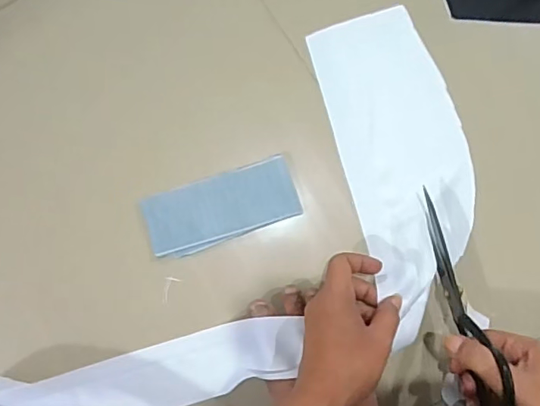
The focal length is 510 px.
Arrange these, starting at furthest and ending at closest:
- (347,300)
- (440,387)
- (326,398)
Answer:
(440,387) > (347,300) > (326,398)

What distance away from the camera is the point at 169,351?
1.731 ft

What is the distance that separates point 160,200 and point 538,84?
0.41 metres

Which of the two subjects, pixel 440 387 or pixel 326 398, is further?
pixel 440 387

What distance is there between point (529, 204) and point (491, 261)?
74 millimetres

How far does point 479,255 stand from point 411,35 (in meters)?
0.24

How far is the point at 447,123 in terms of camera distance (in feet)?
1.75

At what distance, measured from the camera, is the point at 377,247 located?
0.53 metres

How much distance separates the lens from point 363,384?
16.39 inches

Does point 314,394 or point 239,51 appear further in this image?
point 239,51

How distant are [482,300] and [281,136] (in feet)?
0.87

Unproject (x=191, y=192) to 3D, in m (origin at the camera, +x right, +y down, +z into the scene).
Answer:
(-0.080, -0.011, 0.516)

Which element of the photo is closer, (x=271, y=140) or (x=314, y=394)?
(x=314, y=394)

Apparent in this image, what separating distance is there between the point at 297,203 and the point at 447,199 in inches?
6.02

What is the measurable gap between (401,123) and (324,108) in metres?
0.08

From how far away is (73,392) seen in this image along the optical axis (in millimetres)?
517

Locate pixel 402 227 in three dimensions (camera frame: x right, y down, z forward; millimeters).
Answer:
(135, 25, 528)

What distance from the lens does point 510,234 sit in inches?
21.35

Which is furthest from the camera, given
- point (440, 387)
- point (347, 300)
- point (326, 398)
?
point (440, 387)

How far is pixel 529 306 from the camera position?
1.729 ft

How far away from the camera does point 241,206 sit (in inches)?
20.52

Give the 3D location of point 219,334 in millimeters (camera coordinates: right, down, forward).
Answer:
(-52, 133, 516)

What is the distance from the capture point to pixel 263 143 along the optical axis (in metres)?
0.54
